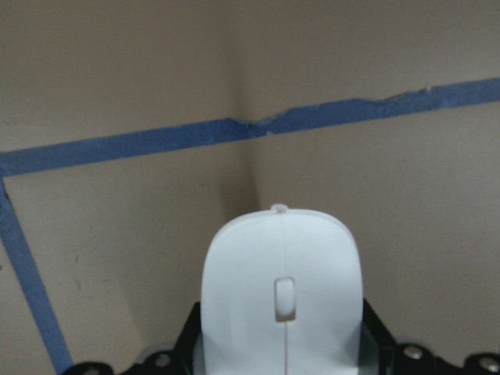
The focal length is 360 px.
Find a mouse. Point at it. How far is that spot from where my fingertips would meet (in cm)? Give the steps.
Where the fingertips would meet: at (278, 318), depth ≈ 16.0 cm
Mouse: at (282, 283), depth ≈ 12.4 cm
Ahead = object depth − fingertip depth = 12.4 − 16.0 = -3.6 cm
Right of the fingertips ≈ -0.1 cm
Down from the fingertips ≈ -2.5 cm
Total distance = √(ahead² + right² + down²) = √((-3.6)² + (-0.1)² + (-2.5)²) = 4.4 cm
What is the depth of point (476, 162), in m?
0.169
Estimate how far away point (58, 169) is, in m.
0.152
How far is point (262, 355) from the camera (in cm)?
12.9
